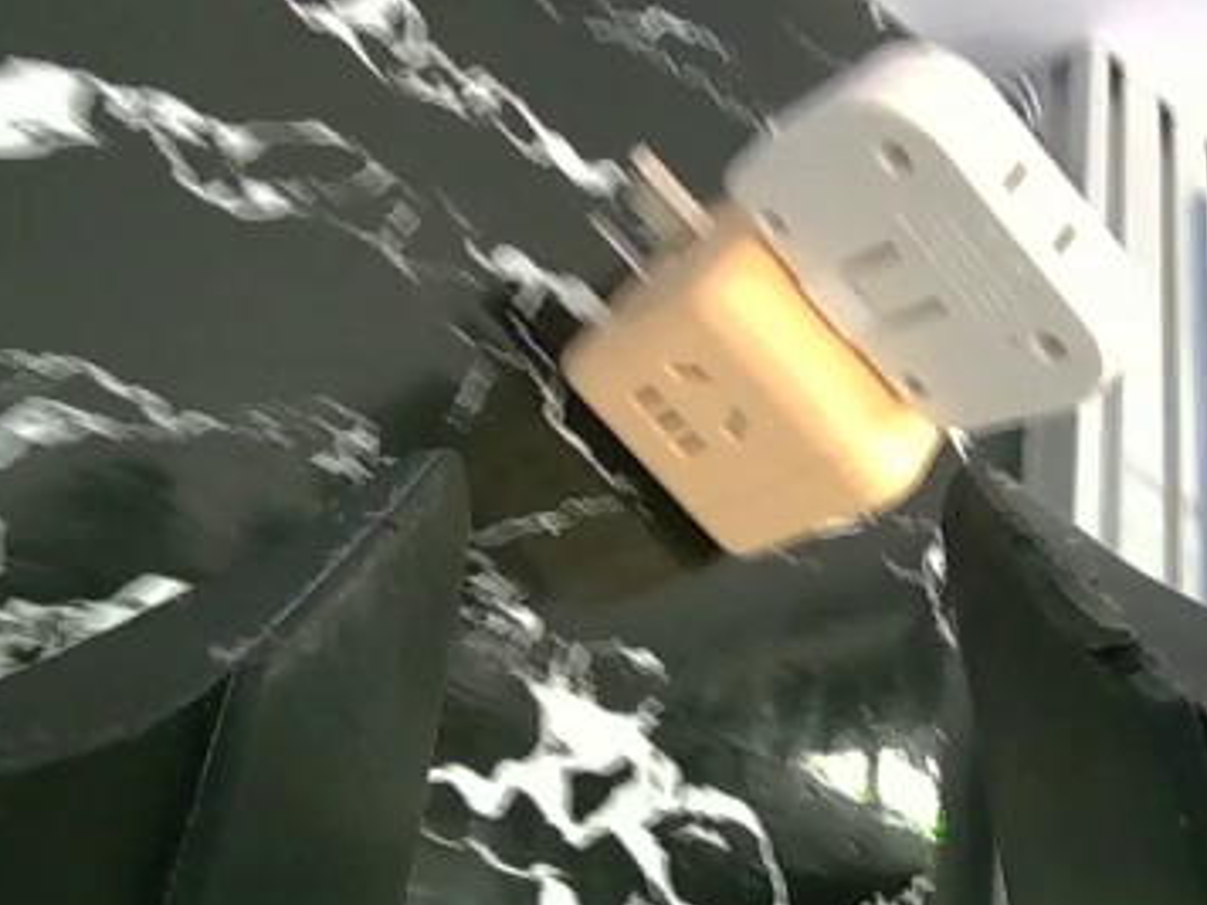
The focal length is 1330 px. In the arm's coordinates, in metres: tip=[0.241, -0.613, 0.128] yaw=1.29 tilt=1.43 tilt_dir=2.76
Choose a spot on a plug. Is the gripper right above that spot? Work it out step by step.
Plug: at (910, 201)
Spot straight below the gripper: (318, 701)
Offset right in the picture ≈ 0.044 m
Offset up in the picture ≈ 0.066 m
Picture right, in the arm's axes = (cos(yaw), sin(yaw)) = (cos(1.29), sin(1.29)) = (0.277, 0.961)
Picture up, in the arm's axes = (-sin(yaw), cos(yaw)) = (-0.961, 0.277)
Move = offset right × picture right + offset up × picture up = 0.044 × (0.277, 0.961) + 0.066 × (-0.961, 0.277) = (-0.051, 0.061) m
New position = tip + move = (0.241, -0.613) + (-0.051, 0.061) = (0.190, -0.552) m
Length of the move = √((-0.051)² + 0.061²) = 0.080 m
Lined up (within 0.02 m)? 0.080 ≥ 0.02, so no
